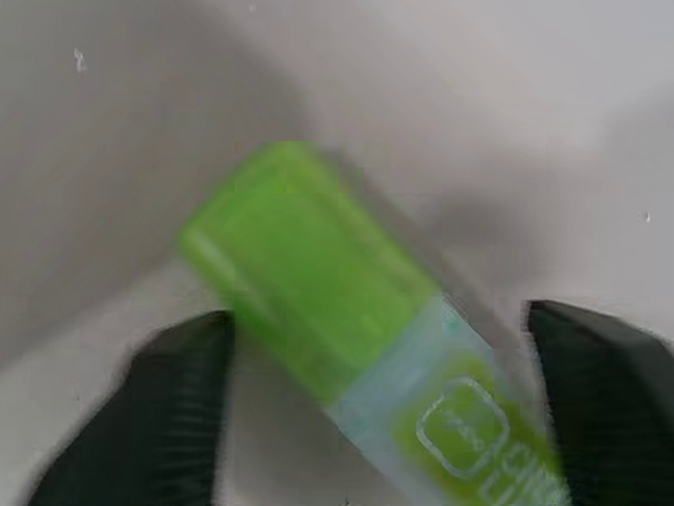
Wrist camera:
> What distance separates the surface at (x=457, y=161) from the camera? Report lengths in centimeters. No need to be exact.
I'd estimate 11 centimeters.
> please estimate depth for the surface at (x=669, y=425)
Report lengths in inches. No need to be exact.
Maybe 3 inches.
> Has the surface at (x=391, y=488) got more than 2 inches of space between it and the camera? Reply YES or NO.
YES
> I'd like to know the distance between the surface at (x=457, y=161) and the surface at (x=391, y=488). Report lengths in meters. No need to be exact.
Approximately 0.06 meters.
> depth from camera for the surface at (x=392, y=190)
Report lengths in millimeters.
Somewhere near 109 millimeters.
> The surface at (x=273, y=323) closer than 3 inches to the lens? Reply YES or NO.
NO
